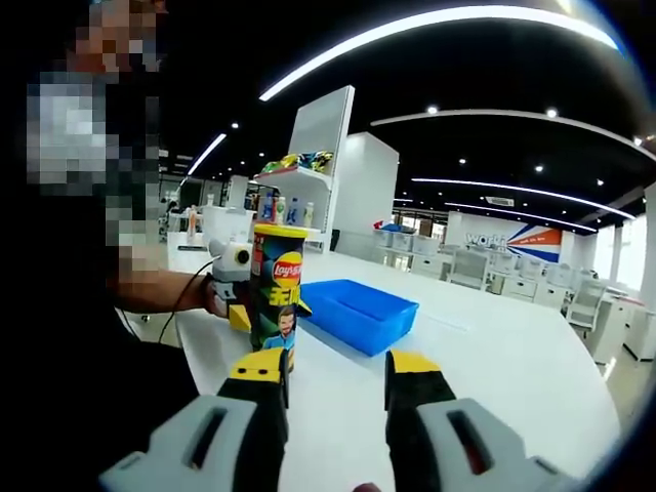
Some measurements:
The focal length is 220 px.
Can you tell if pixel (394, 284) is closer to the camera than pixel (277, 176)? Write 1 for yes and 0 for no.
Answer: 1
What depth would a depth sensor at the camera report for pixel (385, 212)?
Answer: 3.80 m
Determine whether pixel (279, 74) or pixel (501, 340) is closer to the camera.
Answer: Pixel (501, 340)
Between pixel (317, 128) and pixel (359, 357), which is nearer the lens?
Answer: Pixel (359, 357)
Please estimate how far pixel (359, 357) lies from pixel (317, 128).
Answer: 1.74 m
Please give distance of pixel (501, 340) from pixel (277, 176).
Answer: 1.57 m
